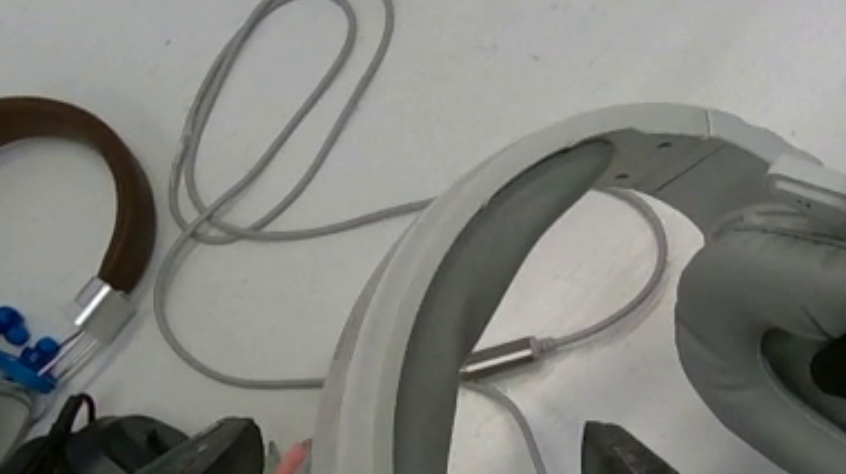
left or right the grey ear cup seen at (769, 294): right
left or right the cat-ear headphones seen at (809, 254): right
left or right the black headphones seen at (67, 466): left
